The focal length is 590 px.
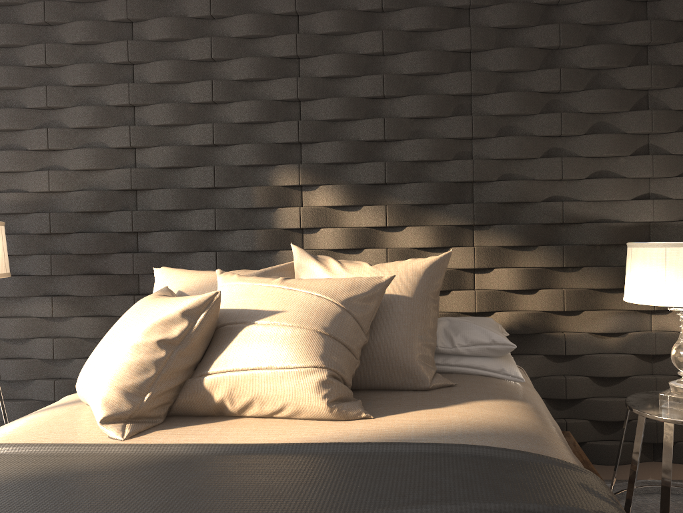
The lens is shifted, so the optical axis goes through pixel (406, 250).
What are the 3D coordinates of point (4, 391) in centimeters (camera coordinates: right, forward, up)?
(-194, 283, -68)

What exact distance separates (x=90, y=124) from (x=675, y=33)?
8.94 ft

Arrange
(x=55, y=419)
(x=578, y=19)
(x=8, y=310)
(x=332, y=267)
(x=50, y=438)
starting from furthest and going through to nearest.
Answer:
(x=8, y=310)
(x=578, y=19)
(x=332, y=267)
(x=55, y=419)
(x=50, y=438)

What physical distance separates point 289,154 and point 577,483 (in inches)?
78.3

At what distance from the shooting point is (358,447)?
1.36m

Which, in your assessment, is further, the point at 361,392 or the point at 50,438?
the point at 361,392

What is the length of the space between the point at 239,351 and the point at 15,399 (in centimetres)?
185

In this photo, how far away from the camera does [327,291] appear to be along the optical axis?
184 centimetres

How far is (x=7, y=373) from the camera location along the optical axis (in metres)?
2.80

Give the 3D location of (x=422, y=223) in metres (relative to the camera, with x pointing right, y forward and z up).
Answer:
(0.08, 2.72, 0.13)

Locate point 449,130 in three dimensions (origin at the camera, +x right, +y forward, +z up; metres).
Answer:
(0.20, 2.69, 0.55)

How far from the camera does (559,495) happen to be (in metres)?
1.18

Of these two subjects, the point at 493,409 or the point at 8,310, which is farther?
the point at 8,310

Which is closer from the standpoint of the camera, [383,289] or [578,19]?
[383,289]

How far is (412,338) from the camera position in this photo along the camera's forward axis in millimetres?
1999

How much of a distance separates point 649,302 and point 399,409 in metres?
1.02

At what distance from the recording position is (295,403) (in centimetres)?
164

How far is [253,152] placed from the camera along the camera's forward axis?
2717mm

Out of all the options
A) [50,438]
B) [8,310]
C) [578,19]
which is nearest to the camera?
[50,438]

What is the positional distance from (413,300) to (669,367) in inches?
53.3

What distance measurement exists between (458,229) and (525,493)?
165cm

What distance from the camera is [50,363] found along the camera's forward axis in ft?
9.27

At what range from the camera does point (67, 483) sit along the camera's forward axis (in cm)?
122
